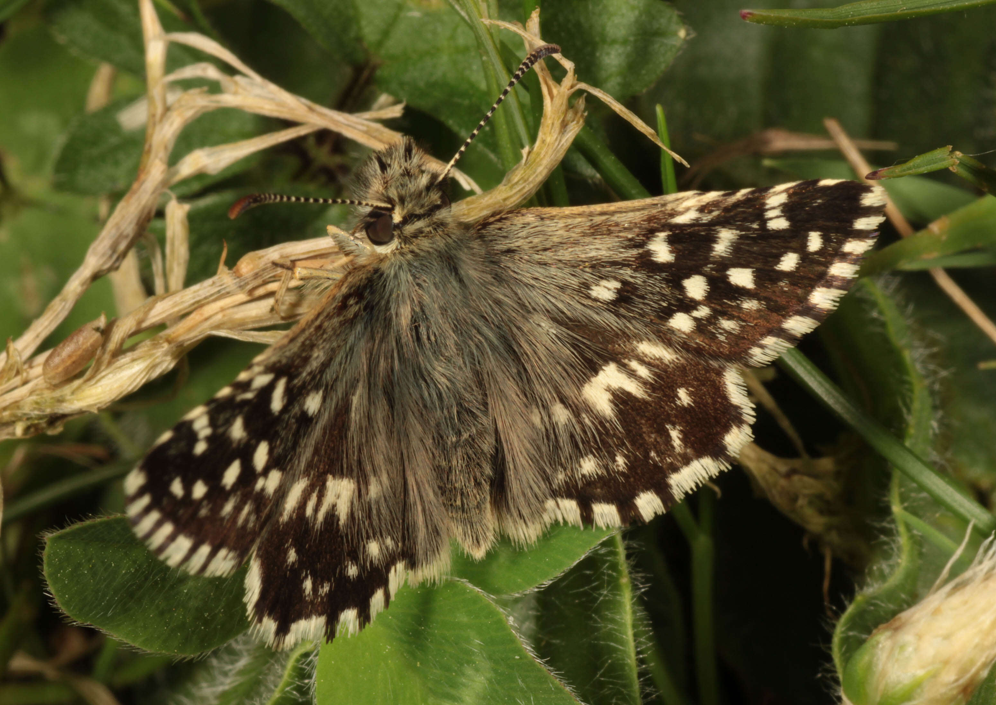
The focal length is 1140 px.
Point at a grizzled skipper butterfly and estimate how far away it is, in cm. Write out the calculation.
Pixel: (489, 380)
Edge pixels: (142, 535), (884, 200)
Size in pixels = sqrt((884 - 142)**2 + (535 - 200)**2) = 814 px
Real size ~ 2.5 cm
Depth = focal length * real size / size in pixels = 1140 * 2.5 / 814 = 3.5 cm
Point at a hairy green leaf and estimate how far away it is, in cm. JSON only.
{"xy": [138, 591], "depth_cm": 3.5}
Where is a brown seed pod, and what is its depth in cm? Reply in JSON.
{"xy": [75, 351], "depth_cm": 3.8}
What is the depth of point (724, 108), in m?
0.049
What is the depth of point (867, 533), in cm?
4.1
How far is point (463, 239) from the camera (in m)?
0.037
